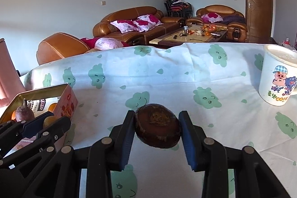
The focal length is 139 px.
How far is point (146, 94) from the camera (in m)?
0.27
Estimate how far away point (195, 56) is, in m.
0.29
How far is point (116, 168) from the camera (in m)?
0.06
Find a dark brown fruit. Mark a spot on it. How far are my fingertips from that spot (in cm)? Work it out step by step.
Where the fingertips would meet: pixel (157, 116), depth ≈ 12.9 cm
Dark brown fruit: pixel (157, 127), depth ≈ 10.1 cm
Ahead = object depth - fingertip depth = 10.1 - 12.9 = -2.8 cm
Right of the fingertips ≈ 0.0 cm
Down from the fingertips ≈ 0.1 cm
Straight-line distance = √(ahead² + right² + down²) = √((-2.8)² + 0.0² + 0.1²) = 2.8 cm
